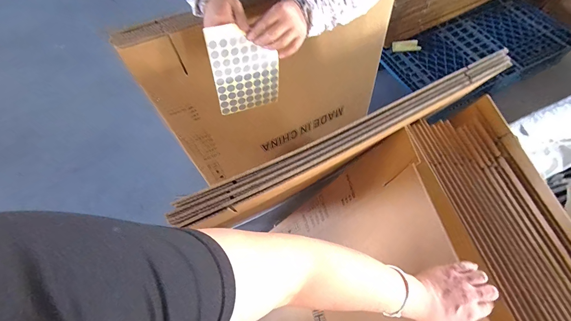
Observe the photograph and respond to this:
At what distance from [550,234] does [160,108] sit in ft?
2.92

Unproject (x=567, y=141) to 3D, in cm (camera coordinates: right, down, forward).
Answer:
(68.2, -4.7, 70.1)

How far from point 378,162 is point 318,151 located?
25.5cm

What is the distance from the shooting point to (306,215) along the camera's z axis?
928 millimetres

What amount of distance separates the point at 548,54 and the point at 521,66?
0.15m

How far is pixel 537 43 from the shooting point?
62.23 inches

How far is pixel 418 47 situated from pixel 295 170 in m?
1.52

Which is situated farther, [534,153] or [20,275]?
[534,153]

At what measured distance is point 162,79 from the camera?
68.6 centimetres

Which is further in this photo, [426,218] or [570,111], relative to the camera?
[570,111]

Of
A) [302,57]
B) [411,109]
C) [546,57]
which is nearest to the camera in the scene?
[411,109]

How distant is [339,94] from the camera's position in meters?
1.05

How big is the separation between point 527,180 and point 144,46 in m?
0.82

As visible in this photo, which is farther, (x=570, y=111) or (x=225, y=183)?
(x=570, y=111)

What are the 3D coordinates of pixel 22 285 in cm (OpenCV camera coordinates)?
(-10.2, 4.9, 11.3)

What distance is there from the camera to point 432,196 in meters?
0.60

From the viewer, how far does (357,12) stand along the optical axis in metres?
0.66

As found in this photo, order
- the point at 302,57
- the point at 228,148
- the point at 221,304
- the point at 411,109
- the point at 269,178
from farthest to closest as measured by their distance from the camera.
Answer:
the point at 228,148 > the point at 302,57 > the point at 411,109 > the point at 269,178 > the point at 221,304

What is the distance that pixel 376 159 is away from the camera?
707mm

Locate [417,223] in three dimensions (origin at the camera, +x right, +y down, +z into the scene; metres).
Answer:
(0.270, 0.129, 0.591)

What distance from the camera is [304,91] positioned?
97.9 cm

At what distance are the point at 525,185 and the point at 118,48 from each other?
0.86 m

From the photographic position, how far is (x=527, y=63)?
152.9cm
